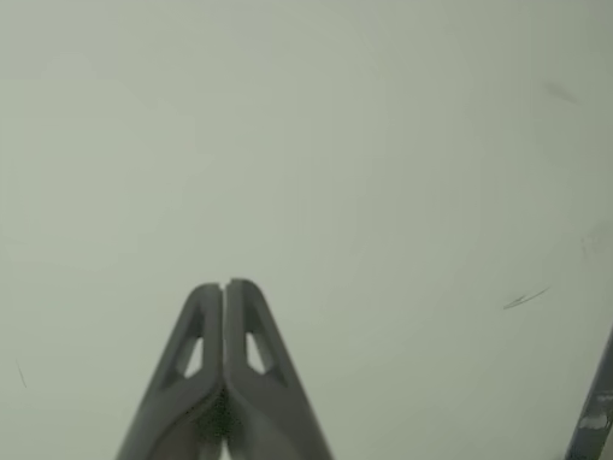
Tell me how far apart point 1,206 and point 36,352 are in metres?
0.227

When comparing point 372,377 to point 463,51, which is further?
point 372,377

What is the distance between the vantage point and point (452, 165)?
78.7 cm

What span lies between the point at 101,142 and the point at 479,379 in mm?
645

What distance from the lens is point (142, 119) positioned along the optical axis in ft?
2.355

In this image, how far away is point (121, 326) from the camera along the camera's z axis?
2.700ft

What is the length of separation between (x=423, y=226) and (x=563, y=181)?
0.170m

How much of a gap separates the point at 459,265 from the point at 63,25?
0.574m

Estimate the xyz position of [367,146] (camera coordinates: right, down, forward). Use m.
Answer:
(0.070, -0.097, 0.765)

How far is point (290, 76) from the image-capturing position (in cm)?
72.0

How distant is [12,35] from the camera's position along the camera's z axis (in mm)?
656

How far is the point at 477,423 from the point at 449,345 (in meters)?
0.168

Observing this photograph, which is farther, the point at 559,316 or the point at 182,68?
the point at 559,316

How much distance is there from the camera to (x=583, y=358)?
3.066ft

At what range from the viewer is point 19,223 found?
73.9cm

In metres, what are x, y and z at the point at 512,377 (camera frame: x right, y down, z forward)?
(0.306, 0.224, 0.937)

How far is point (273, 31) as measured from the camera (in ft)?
2.288

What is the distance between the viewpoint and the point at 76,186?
736 mm

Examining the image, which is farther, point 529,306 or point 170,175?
point 529,306

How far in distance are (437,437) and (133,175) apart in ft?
2.090

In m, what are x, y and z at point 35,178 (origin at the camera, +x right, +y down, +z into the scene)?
(-0.337, -0.068, 0.721)
